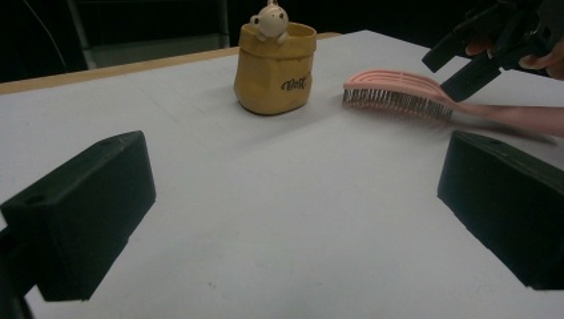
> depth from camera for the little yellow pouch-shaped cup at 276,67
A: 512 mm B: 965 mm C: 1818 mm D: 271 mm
D
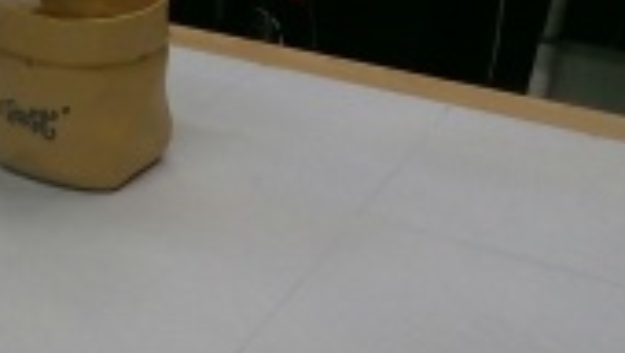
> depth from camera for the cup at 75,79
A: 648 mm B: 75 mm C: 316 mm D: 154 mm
C
